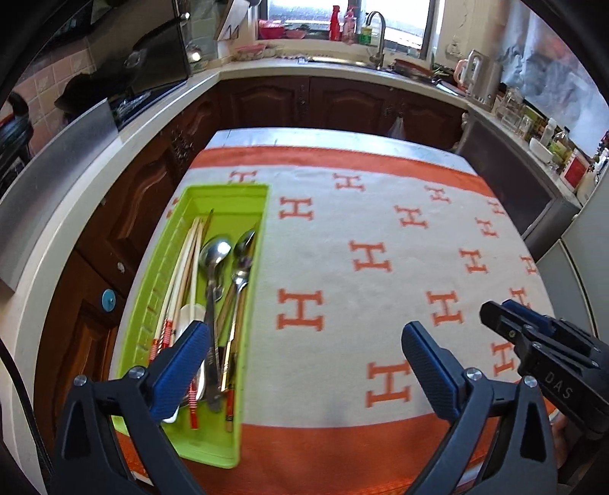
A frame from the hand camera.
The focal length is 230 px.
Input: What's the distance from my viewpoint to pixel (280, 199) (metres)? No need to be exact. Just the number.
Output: 0.33
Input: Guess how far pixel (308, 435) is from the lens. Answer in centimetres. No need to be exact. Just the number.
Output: 16
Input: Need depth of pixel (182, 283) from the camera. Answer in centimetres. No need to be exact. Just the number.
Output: 23
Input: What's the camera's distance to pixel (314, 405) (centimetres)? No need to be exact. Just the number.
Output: 18
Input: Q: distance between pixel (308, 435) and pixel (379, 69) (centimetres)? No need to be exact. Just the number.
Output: 144
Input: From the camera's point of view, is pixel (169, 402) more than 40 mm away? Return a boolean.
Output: True
